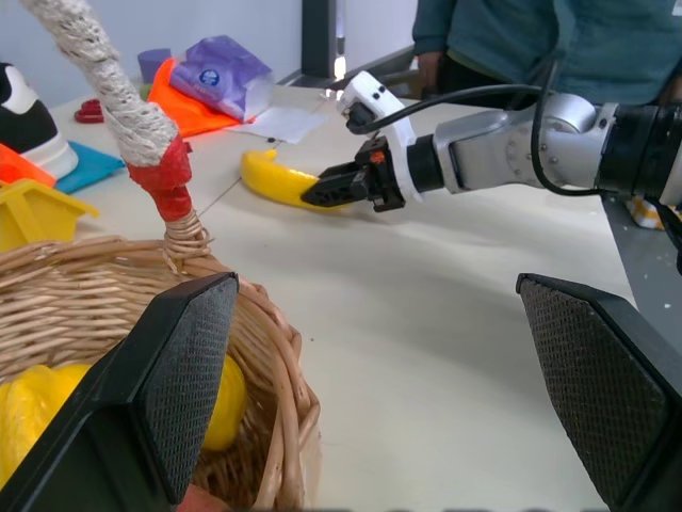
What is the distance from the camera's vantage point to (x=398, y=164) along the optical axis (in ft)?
1.13

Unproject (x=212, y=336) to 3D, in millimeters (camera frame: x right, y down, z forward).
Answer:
(-26, 16, 85)

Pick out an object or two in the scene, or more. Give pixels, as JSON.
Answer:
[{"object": "person", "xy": [512, 43]}]

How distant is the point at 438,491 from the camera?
8.38 inches

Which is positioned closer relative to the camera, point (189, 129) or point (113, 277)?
point (113, 277)

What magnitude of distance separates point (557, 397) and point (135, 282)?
20.2 cm

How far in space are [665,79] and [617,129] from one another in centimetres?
77.8

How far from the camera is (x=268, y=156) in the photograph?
1.525ft

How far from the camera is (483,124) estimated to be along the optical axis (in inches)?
12.31

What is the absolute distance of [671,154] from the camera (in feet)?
0.83

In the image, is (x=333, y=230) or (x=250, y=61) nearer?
(x=333, y=230)

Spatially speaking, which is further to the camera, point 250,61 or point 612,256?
point 250,61

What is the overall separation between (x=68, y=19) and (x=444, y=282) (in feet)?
0.94

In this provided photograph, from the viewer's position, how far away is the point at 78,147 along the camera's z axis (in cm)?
51.1

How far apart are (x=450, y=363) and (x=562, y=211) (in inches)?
9.53

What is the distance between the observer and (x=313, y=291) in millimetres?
333

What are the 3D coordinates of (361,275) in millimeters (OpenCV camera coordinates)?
(17, 15, 347)

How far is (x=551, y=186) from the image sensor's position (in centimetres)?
29.4
